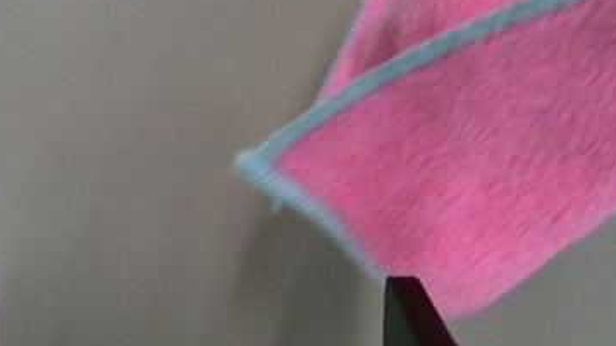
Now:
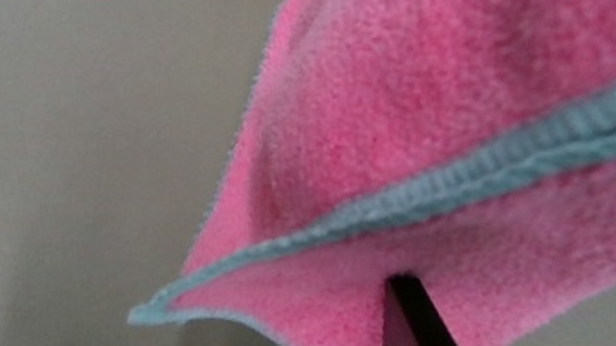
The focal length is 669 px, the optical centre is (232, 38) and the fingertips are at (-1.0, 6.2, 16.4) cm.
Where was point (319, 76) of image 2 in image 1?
out of view
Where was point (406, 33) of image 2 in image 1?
out of view
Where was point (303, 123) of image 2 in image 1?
out of view
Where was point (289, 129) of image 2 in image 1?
out of view
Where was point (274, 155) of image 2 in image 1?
[403, 22]
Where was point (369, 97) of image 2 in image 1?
out of view
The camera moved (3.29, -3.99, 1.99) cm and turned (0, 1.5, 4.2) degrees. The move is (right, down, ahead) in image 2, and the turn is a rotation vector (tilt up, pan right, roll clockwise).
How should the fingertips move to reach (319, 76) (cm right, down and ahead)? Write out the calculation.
In image 1: out of view, so can't triangulate
Depth ≈ 16.4 cm
Right of the camera = (x - centre x) · depth / focal length = (319 - 232) · 16.4 / 669 = 2.1 cm
Down from the camera = (y - centre y) · depth / focal length = (76 - 38) · 16.4 / 669 = 0.9 cm
Offset = (right, down, depth) - fingertips = (2.1, 0.9, 16.4) - (-1.0, 6.2, 16.4) = (3.1, -5.3, 0.0) cm
Would closing now pinch that exact spot? no
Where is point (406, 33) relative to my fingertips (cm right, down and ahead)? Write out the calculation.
In image 1: out of view, so can't triangulate
Depth ≈ 14.6 cm
Right of the camera = (x - centre x) · depth / focal length = (406 - 232) · 14.6 / 669 = 3.8 cm
Down from the camera = (y - centre y) · depth / focal length = (33 - 38) · 14.6 / 669 = -0.1 cm
Offset = (right, down, depth) - fingertips = (3.8, -0.1, 14.6) - (-1.0, 6.2, 16.4) = (4.8, -6.3, -1.8) cm
Would closing now pinch that exact spot? no
